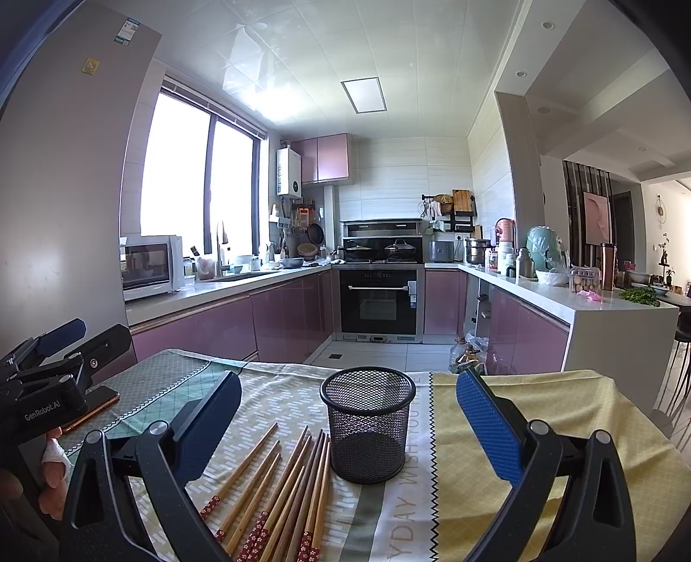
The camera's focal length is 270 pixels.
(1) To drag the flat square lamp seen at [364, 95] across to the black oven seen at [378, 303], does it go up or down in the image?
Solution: down
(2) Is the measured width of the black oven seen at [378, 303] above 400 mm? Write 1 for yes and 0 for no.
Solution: 1
